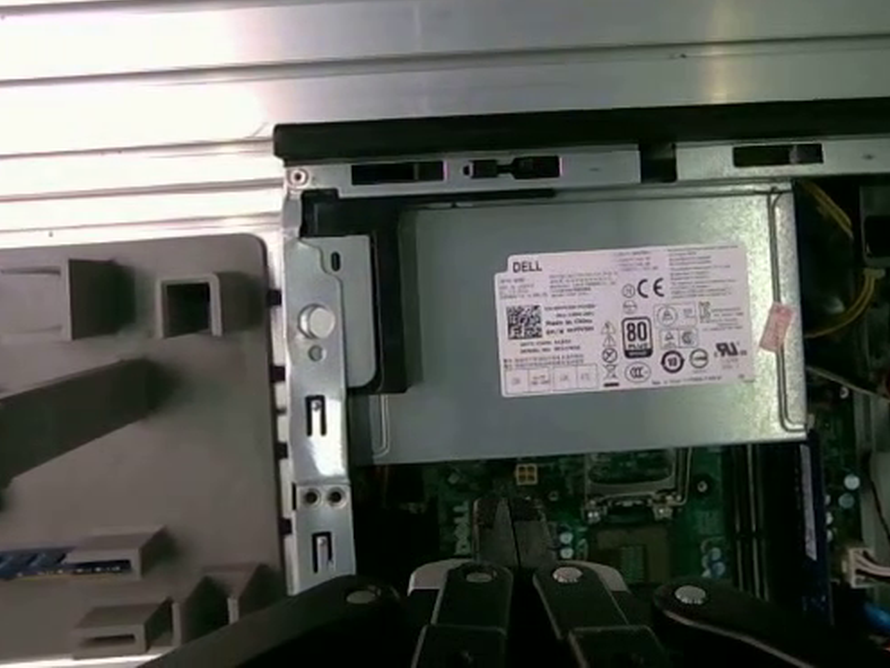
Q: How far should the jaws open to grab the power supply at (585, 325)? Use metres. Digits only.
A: 0.083
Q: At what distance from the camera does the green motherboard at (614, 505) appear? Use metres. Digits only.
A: 0.349
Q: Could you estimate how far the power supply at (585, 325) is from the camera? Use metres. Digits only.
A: 0.215
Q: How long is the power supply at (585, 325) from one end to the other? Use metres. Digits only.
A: 0.121
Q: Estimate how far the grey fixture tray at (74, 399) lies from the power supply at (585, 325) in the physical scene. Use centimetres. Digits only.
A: 22.1
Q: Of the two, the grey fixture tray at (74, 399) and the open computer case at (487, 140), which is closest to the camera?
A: open computer case
